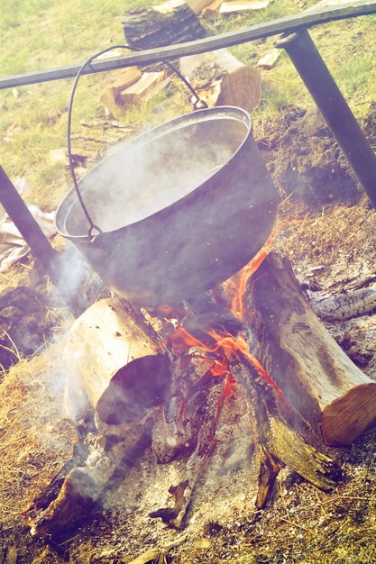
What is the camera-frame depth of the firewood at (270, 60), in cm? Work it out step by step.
Edges: (258, 66), (280, 50)
Real size across the line of sight ≈ 38.3 cm
Apparent size = √((280 − 258)² + (66 − 50)²) = 27 px
Focal length ≈ 510 px
Depth = focal length × real size ÷ apparent size = 510 × 38.3 ÷ 27 = 723.4 cm
